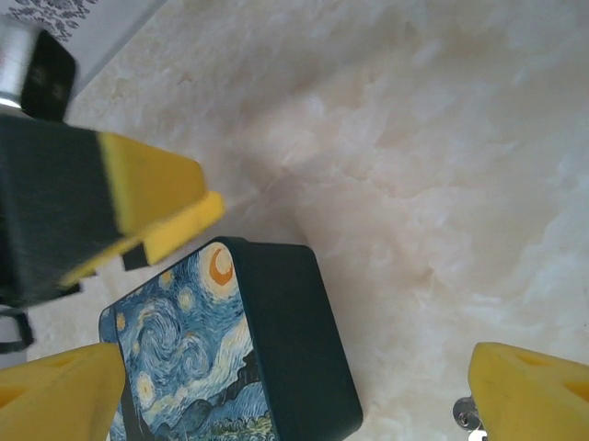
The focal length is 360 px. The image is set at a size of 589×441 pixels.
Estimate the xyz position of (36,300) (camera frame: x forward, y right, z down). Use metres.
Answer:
(0.115, -0.083, 0.025)

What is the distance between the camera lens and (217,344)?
196 mm

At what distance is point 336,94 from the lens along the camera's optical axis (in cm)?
25.0

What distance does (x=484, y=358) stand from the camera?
0.285ft

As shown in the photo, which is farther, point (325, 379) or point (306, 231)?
point (306, 231)

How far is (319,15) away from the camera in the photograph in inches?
10.45

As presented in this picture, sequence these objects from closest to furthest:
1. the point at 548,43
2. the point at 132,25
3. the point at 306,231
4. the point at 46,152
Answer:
the point at 46,152 < the point at 548,43 < the point at 306,231 < the point at 132,25

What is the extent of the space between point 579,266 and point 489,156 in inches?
2.59

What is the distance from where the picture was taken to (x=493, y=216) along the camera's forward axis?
0.183m

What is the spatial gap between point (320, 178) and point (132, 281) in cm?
27.4

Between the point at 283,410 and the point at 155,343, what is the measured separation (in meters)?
0.107

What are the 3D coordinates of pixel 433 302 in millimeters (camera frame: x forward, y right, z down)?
(198, 76, 43)

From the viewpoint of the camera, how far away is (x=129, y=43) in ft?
1.529

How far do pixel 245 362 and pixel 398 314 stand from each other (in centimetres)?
9.1

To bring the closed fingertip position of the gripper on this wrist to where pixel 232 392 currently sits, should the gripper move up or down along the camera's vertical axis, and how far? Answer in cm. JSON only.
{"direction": "down", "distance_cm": 5.2}

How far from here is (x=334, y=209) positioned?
24.4 centimetres

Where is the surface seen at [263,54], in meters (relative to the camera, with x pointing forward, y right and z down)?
(0.301, -0.026, -0.142)

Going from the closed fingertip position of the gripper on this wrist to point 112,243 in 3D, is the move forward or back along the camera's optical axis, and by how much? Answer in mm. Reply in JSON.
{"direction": "forward", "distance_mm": 22}

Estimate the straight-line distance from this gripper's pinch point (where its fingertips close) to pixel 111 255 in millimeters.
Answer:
75

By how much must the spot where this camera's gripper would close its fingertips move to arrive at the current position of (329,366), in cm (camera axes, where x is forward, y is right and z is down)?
(11.9, 2.0, 4.8)

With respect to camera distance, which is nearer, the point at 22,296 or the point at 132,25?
the point at 22,296

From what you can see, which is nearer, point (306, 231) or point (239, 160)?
point (306, 231)

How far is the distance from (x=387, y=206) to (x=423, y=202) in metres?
0.022

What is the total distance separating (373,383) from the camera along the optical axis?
0.217 metres

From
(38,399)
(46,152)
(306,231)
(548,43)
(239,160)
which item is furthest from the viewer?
(239,160)

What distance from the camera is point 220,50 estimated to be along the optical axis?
340 millimetres

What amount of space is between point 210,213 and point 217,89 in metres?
0.155
